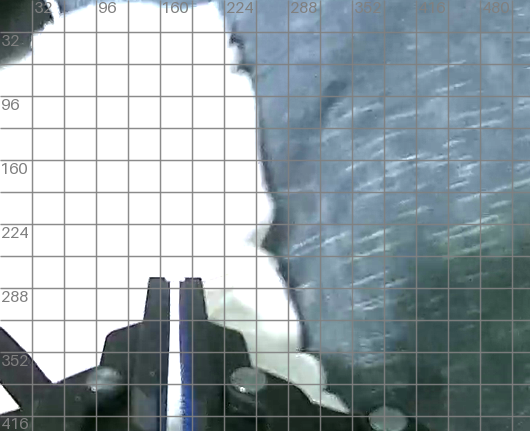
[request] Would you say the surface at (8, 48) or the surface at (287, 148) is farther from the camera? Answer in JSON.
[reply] {"result": "surface at (8, 48)"}
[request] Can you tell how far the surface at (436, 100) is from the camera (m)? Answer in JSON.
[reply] {"result_m": 0.157}
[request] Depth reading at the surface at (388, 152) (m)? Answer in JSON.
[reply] {"result_m": 0.153}
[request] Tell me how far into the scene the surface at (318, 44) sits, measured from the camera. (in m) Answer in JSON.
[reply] {"result_m": 0.179}
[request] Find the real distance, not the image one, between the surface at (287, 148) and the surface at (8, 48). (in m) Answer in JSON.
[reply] {"result_m": 0.176}
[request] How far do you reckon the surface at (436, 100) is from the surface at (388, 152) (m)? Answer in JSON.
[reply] {"result_m": 0.030}
